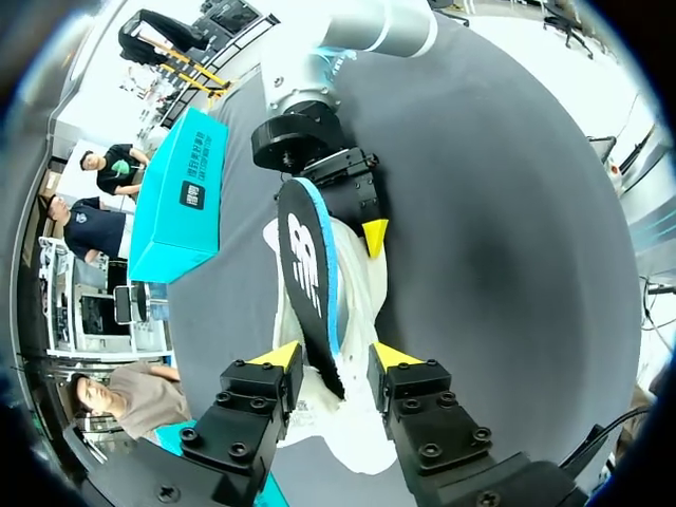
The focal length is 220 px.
Query: Please tell me the depth of pixel (182, 163) as seen from the camera. Reply in plain English.
Result: The distance between the camera and pixel (182, 163) comes out to 13.4 inches.
Query: Not the pixel distance, the real one: how far is the shoe at (364, 290) from pixel (371, 229)? Reply in plain English.
Result: Measured point to point, the shoe at (364, 290) and pixel (371, 229) are 2.4 inches apart.
Query: depth check: pixel (177, 289) vs pixel (371, 229), which is farther
Reply in plain English.
Result: Between pixel (177, 289) and pixel (371, 229), the one lying at greater depth is pixel (177, 289).
Query: What's the distance from my viewpoint to the shoe at (364, 290)? Reply in plain English.
Result: In this image, the depth of the shoe at (364, 290) is roughly 7.3 inches.
Query: Is the camera closer to pixel (256, 239) than to pixel (239, 179)? (yes/no)
Result: yes
Query: Taking depth into account, what's the distance between pixel (224, 385) and pixel (182, 163)? Reply in plain English.
Result: The estimated distance from pixel (182, 163) to pixel (224, 385) is 17.6 inches.
Query: Give the depth of pixel (345, 273) relative to the camera. Reply in plain English.
Result: Pixel (345, 273) has a depth from the camera of 7.0 inches.
